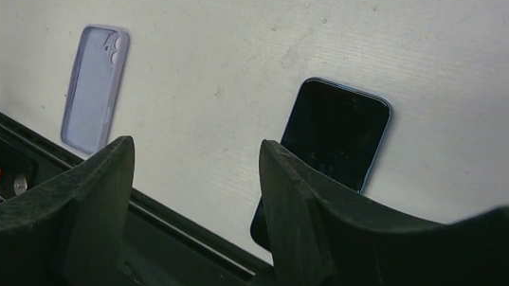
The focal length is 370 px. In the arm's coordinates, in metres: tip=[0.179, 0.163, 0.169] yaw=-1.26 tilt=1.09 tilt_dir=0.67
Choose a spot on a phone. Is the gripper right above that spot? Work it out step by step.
Phone: pixel (336, 122)
Where the gripper would land: (318, 142)
Offset right in the image ≈ 0.014 m
Offset up in the image ≈ 0.014 m
Image right, in the arm's axes = (cos(yaw), sin(yaw)) = (cos(-1.26), sin(-1.26)) = (0.306, -0.952)
Image up, in the arm's axes = (-sin(yaw), cos(yaw)) = (0.952, 0.306)
Move = offset right · image right + offset up · image up = 0.014 · (0.306, -0.952) + 0.014 · (0.952, 0.306) = (0.018, -0.009) m
New position = tip + move = (0.179, 0.163) + (0.018, -0.009) = (0.197, 0.154) m
Length of the move = √(0.018² + (-0.009)²) = 0.02012 m
Lined up (within 0.02 m)? 0.02012 ≥ 0.02, so no
